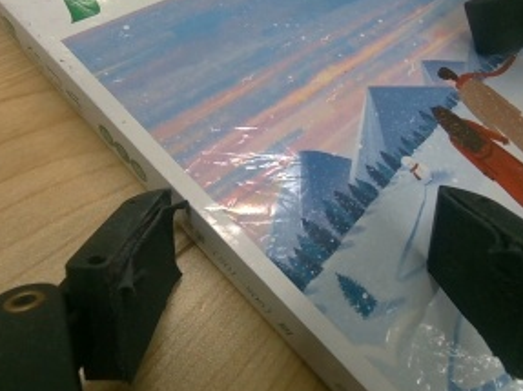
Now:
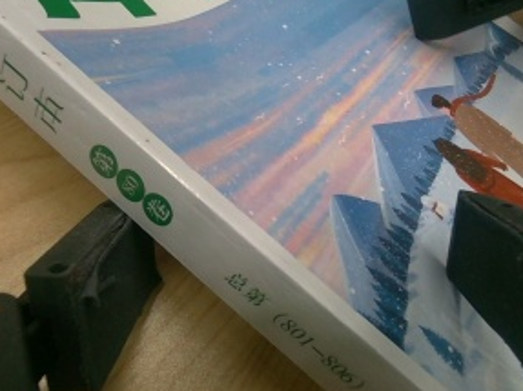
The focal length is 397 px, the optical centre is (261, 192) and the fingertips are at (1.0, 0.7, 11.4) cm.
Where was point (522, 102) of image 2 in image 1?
out of view
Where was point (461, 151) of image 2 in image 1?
[460, 121]
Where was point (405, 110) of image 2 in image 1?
[408, 76]
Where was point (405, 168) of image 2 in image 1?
[393, 129]
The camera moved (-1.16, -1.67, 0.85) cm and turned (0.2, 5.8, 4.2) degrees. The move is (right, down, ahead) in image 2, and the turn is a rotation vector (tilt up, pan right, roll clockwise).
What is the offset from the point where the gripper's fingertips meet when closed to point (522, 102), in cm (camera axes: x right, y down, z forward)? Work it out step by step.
Same point in image 1: out of view, so can't triangulate
Depth ≈ 16.1 cm
Right of the camera = (x − centre x) × depth / focal length = (522 − 261) × 16.1 / 397 = 10.6 cm
Down from the camera = (y − centre y) × depth / focal length = (102 − 192) × 16.1 / 397 = -3.6 cm
Offset = (right, down, depth) − fingertips = (10.6, -3.6, 16.1) − (1.0, 0.7, 11.4) = (9.6, -4.3, 4.7) cm
Would closing now pinch that exact spot? no
